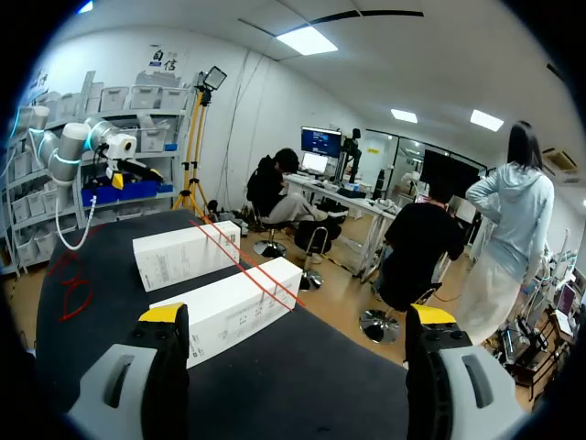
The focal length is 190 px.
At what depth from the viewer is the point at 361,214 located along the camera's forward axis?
4.246 m

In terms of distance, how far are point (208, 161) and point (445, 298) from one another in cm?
348.6

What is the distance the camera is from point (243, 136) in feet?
8.392

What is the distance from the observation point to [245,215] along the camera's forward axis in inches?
107.78

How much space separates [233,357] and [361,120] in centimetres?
619.3

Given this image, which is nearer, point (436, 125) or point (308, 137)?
point (308, 137)

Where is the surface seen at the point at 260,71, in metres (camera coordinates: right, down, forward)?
(-0.575, -2.354, 2.248)

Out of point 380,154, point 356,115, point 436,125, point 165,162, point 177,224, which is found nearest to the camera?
point 177,224

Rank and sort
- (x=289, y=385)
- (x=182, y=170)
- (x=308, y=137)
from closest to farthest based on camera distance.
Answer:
(x=289, y=385) → (x=182, y=170) → (x=308, y=137)

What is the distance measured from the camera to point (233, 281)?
29.9cm

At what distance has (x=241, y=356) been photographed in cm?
26.9

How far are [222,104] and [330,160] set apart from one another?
171.4cm

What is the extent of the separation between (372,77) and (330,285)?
3127 millimetres

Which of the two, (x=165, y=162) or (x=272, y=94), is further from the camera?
(x=272, y=94)

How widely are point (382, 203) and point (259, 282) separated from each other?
1678 mm

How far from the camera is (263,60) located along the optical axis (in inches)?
85.95

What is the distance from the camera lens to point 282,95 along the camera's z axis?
2.765 m

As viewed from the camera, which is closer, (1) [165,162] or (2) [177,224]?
(2) [177,224]

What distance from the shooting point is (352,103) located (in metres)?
3.935

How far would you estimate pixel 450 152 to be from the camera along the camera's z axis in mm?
4030

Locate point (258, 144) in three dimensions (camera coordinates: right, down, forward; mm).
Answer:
(-618, -1256, 2829)

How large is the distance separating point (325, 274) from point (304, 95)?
3210mm

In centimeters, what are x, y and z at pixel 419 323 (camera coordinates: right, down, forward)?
(5.7, 4.6, 6.8)
